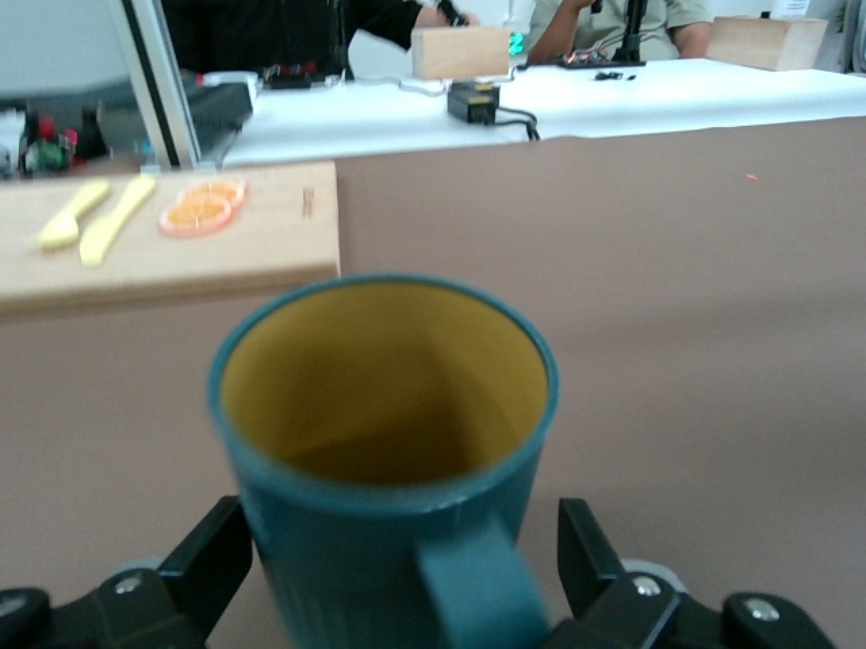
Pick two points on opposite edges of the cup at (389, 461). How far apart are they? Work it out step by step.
Actual size ~ 5.9 cm
Edges: (230, 461), (536, 461)
Size in the image = 536 - 230 = 306 px
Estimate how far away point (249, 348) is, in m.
0.13
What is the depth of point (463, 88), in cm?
83.3
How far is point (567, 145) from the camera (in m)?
0.64
